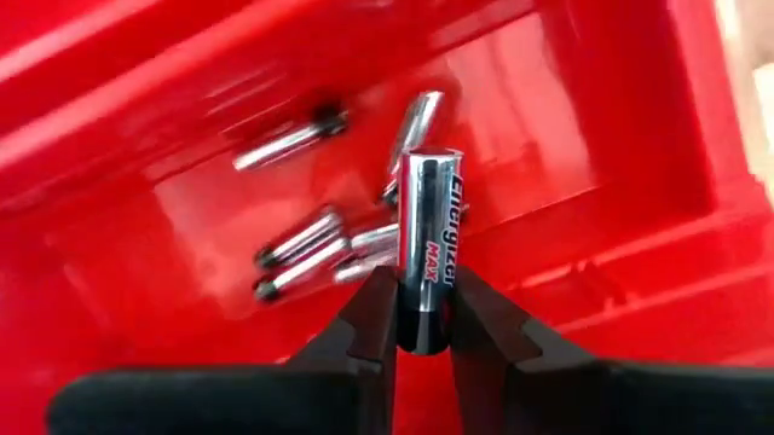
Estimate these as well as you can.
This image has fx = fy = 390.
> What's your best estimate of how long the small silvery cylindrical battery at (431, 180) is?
4.7 cm.
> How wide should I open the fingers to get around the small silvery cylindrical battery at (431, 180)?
1.3 cm.
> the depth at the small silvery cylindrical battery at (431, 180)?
8.5 cm.
